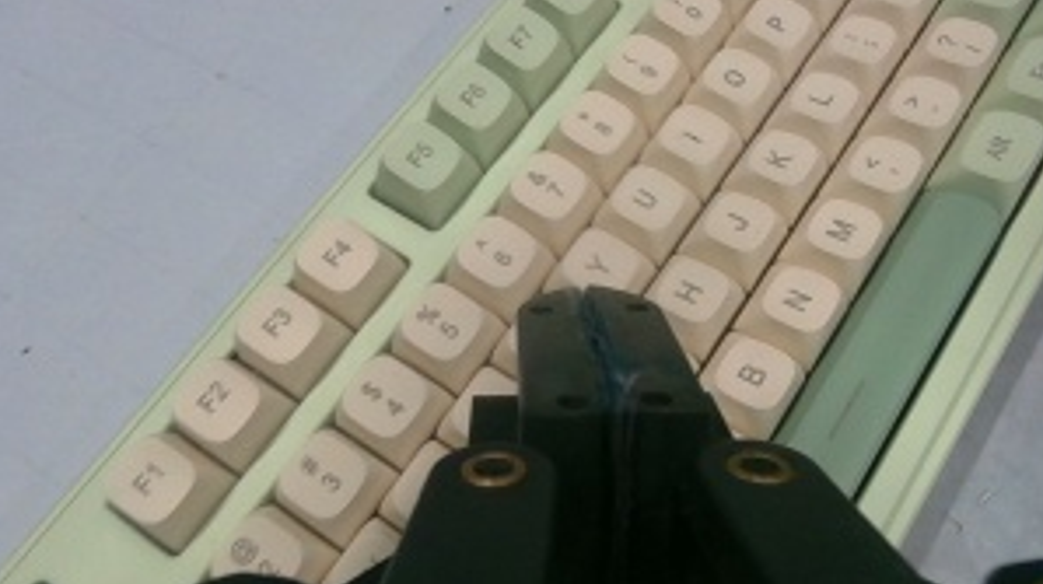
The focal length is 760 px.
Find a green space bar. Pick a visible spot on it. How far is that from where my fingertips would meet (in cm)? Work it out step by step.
Where the fingertips would meet: at (576, 370), depth ~ 10.8 cm
Green space bar: at (869, 372), depth ~ 14.5 cm
Forward = object depth - fingertip depth = 14.5 - 10.8 = 3.7 cm
Right of the fingertips ~ 5.8 cm
Down from the fingertips ~ -0.1 cm
Total distance = sqrt(forward**2 + right**2 + down**2) = sqrt(3.7**2 + 5.8**2 + (-0.1)**2) = 6.9 cm
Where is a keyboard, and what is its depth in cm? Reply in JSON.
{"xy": [792, 155], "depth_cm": 16.2}
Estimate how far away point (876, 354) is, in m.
0.146
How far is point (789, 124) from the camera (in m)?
0.168
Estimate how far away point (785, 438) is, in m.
0.145
